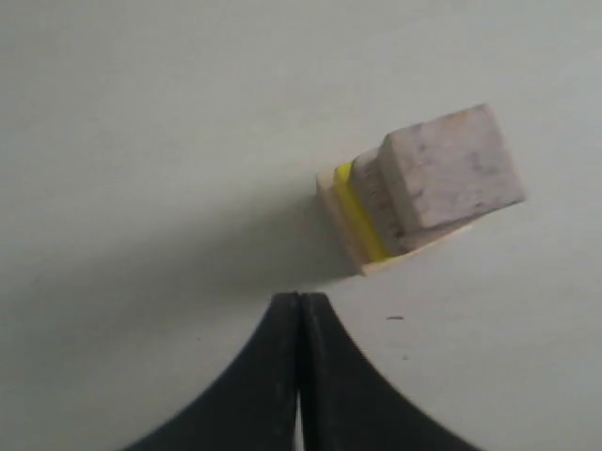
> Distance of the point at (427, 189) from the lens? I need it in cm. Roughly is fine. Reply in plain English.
The estimated depth of the point at (427, 189) from the camera is 17 cm.
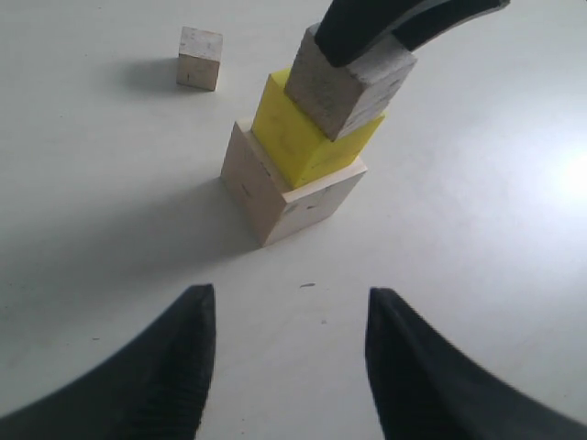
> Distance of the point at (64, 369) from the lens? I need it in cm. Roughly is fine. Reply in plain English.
The estimated depth of the point at (64, 369) from the camera is 30 cm.
